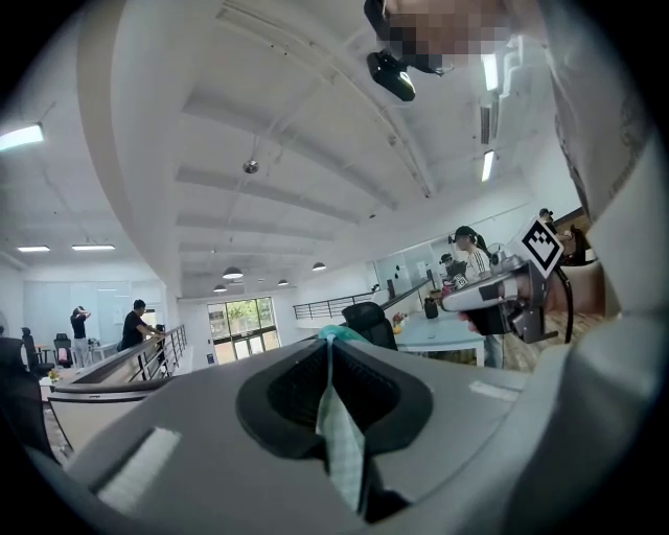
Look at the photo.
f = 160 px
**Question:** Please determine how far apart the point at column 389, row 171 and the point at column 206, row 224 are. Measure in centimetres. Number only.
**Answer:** 488

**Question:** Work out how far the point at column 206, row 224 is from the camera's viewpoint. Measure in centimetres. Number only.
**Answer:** 350

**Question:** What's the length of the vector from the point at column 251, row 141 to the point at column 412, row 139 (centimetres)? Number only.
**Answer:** 277

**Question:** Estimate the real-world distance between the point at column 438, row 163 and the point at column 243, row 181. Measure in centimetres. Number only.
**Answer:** 448

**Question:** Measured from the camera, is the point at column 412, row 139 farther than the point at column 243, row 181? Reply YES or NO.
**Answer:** NO.

